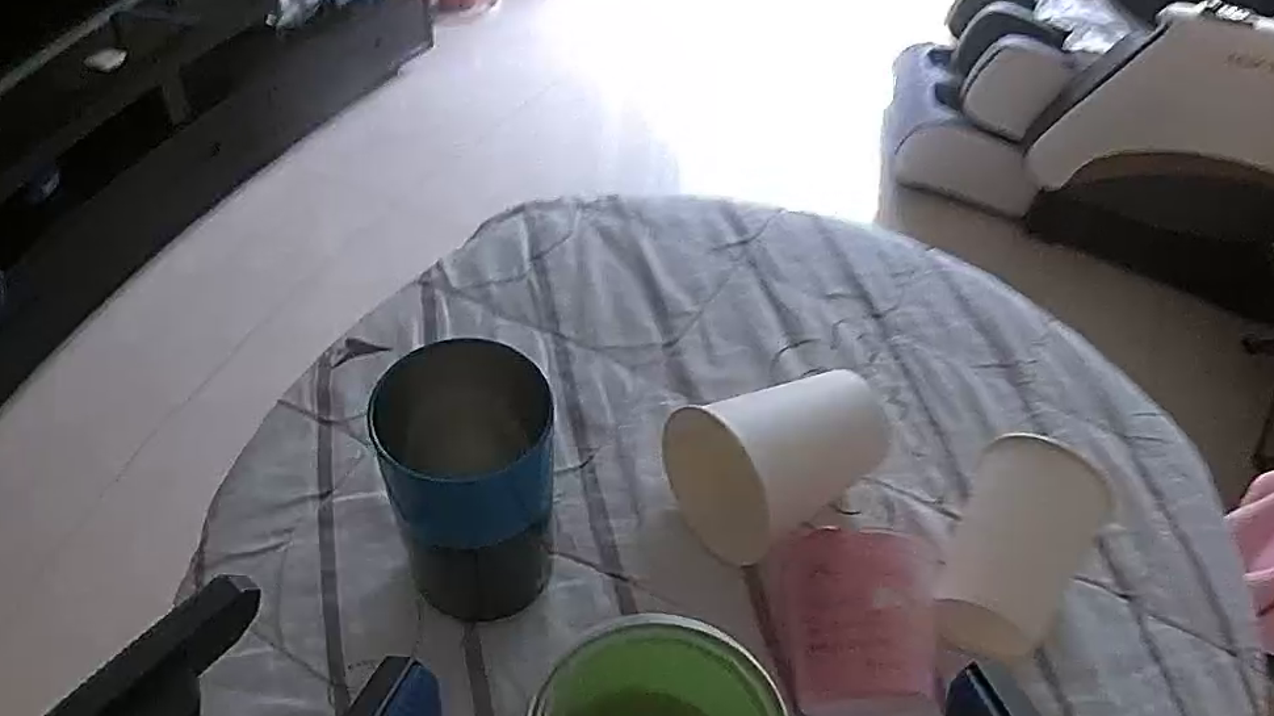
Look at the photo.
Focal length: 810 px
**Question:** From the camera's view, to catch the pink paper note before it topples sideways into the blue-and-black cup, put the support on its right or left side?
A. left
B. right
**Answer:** A. left

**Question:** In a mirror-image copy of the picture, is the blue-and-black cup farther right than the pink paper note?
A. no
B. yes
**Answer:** B. yes

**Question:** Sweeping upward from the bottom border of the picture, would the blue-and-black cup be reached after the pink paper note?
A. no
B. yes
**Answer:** B. yes

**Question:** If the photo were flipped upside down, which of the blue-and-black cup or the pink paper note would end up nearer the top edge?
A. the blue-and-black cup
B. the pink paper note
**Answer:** B. the pink paper note

